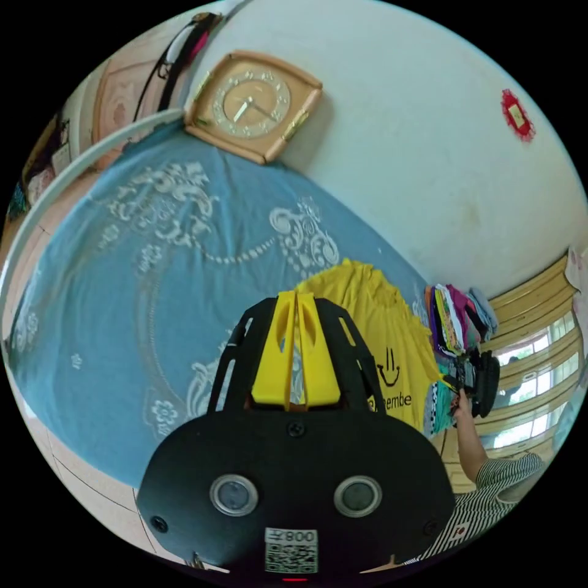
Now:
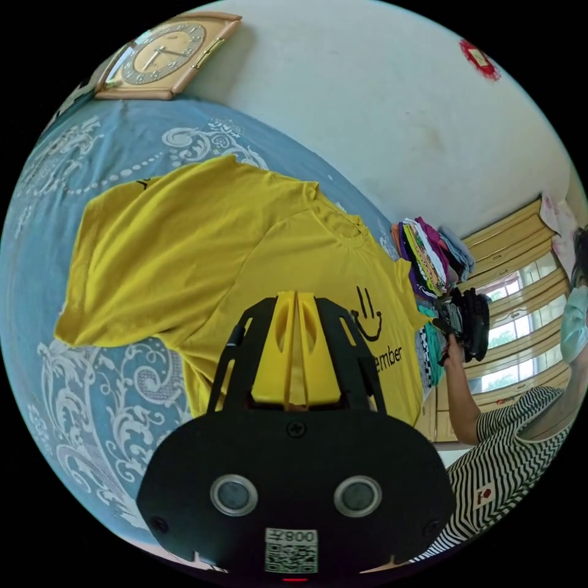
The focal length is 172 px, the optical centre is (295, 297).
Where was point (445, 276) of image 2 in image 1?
[462, 340]
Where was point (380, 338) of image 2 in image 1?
[395, 385]
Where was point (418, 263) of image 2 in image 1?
[442, 326]
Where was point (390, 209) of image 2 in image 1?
[427, 272]
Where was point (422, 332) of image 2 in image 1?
[435, 386]
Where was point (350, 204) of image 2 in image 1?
[392, 275]
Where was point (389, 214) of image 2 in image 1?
[426, 276]
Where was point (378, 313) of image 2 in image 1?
[398, 367]
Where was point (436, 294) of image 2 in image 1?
[455, 353]
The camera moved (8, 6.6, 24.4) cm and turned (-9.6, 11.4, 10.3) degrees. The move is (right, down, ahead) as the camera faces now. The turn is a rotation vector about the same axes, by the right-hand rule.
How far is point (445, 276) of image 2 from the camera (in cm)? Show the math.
In image 1: (462, 340)
Lens distortion: too large to triangulate
Depth ≈ 75.4 cm
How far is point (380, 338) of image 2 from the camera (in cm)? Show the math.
In image 1: (395, 385)
Lens distortion: too large to triangulate
Depth ≈ 47.7 cm
